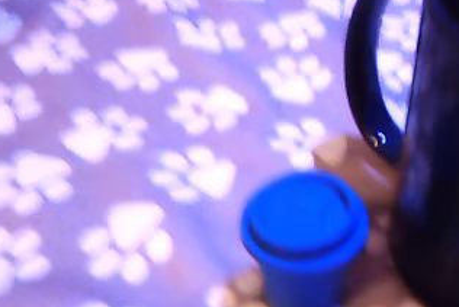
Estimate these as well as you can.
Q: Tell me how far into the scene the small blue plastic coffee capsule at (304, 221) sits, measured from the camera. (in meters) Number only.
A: 0.182
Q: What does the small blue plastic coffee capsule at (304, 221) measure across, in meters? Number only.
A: 0.033
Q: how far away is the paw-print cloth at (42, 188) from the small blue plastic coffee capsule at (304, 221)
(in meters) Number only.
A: 0.116
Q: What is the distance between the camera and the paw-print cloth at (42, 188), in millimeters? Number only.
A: 245
